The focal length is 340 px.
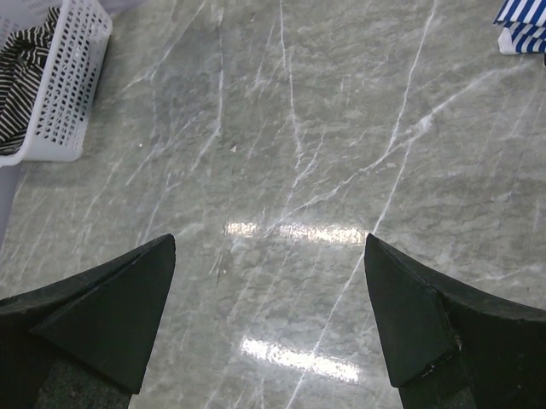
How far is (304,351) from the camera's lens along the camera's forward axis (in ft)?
1.158

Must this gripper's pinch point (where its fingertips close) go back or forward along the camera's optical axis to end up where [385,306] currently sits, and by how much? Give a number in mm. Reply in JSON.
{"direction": "back", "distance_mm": 31}

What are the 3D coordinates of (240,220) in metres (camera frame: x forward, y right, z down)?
(0.419, -0.049, 0.022)

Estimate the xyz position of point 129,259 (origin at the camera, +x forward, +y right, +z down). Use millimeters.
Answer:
(112, -50, 19)

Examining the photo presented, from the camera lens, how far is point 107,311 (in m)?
0.093

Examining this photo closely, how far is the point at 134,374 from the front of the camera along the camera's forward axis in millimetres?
109

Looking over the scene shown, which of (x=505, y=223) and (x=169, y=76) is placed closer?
(x=505, y=223)

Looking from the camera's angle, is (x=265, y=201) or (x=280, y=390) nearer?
(x=280, y=390)

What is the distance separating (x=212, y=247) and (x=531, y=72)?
1.279 feet

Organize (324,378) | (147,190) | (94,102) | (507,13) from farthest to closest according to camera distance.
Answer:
1. (94,102)
2. (147,190)
3. (324,378)
4. (507,13)

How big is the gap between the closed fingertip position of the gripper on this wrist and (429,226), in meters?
0.233

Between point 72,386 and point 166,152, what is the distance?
45.1 cm

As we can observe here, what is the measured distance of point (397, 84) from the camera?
368 mm

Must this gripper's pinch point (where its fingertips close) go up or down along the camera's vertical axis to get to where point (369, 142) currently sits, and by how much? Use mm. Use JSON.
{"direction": "up", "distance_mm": 85}

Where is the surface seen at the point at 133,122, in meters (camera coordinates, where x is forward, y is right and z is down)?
(0.542, -0.238, -0.131)

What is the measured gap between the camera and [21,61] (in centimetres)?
63.6

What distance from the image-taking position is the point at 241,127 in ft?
1.468

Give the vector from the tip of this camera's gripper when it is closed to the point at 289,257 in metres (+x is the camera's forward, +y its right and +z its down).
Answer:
(0.232, 0.016, 0.044)

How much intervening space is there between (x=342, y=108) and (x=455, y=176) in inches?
5.73

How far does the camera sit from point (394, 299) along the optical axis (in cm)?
10.8

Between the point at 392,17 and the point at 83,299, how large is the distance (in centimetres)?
42.7

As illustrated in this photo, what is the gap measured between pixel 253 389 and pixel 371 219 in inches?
8.95

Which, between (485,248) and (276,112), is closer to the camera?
(485,248)

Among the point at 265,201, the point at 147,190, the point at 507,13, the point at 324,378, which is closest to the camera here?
the point at 507,13

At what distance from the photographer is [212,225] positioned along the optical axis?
0.435 metres

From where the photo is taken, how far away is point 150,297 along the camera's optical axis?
0.122 metres

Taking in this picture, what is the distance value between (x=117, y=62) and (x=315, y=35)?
377 millimetres
